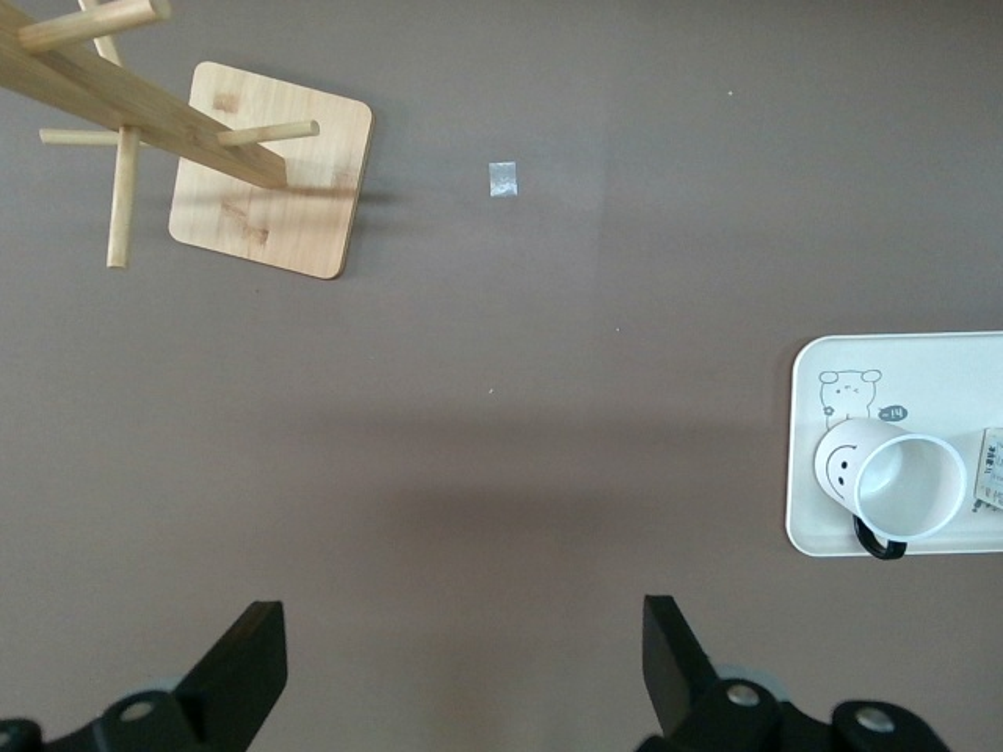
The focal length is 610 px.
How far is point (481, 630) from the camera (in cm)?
62.2
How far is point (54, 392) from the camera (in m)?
0.589
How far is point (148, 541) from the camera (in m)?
0.611
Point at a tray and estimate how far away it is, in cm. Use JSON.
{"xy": [934, 384], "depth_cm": 57.8}
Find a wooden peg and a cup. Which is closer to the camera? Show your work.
Wooden peg: pixel (82, 32), depth ≈ 24.3 cm
Cup: pixel (900, 478), depth ≈ 58.0 cm
Compare the depths: 24.3 < 58.0
Closer to the camera: wooden peg
